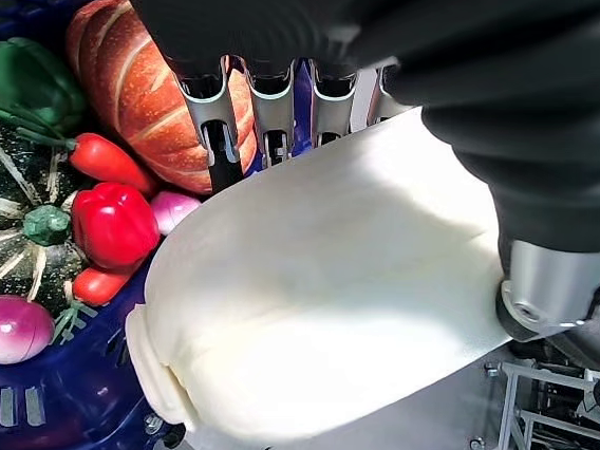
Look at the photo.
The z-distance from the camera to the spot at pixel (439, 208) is 4 inches.
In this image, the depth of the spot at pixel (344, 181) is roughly 4 inches.
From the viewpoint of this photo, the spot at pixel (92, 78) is 12 inches away.
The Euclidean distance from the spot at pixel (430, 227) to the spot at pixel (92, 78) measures 14 inches.
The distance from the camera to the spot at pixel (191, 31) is 3 inches.
